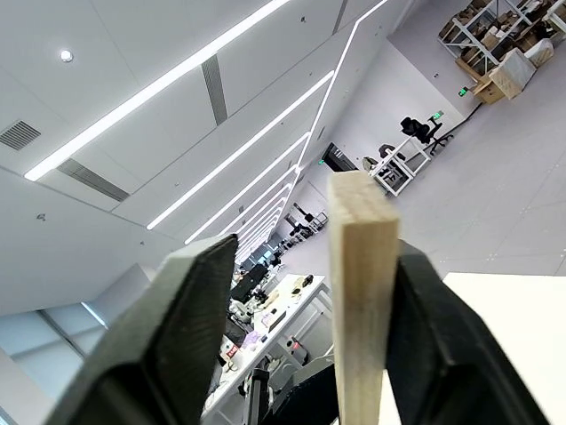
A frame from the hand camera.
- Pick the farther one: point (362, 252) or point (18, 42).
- Point (18, 42)
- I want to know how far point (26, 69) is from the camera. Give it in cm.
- 154.6cm
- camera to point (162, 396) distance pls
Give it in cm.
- 5.7cm
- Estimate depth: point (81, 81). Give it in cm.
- 179.9cm
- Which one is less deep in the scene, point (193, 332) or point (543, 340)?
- Point (193, 332)
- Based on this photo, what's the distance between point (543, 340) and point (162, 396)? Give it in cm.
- 56.0cm
